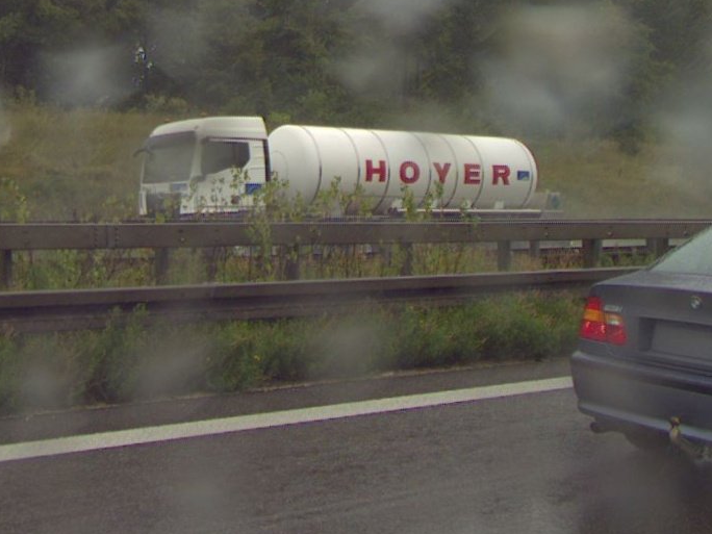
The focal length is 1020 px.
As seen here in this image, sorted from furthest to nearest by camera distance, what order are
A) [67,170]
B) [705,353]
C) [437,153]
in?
1. [67,170]
2. [437,153]
3. [705,353]

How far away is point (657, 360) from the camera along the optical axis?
5.16 m

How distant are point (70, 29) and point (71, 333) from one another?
51.7 m

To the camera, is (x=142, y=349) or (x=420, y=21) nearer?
(x=142, y=349)

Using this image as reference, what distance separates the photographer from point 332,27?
6683cm

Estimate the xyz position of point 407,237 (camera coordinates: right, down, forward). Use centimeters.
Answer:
(48, -28, 1047)

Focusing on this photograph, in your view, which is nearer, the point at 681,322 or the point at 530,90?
the point at 681,322

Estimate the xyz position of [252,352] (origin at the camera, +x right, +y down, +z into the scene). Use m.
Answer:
(-0.79, 0.63, 7.91)

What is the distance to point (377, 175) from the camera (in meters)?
26.7

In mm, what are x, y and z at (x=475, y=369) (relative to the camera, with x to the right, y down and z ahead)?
(952, 813, 9157)

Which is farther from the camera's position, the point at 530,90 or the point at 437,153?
the point at 530,90

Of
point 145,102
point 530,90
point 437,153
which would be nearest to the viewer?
point 437,153

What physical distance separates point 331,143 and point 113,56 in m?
33.4

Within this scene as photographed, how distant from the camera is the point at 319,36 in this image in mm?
66695

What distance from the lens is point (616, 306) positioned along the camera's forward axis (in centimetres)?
532

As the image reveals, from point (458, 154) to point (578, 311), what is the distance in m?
23.6

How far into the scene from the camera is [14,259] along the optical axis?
7.29 metres

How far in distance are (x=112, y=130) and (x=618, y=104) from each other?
178 feet

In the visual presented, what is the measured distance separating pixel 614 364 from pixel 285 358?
3.37m

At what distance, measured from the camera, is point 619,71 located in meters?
85.1

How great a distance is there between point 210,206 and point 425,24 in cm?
7384

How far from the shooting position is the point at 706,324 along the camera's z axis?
513cm

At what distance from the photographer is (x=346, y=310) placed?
8634 millimetres
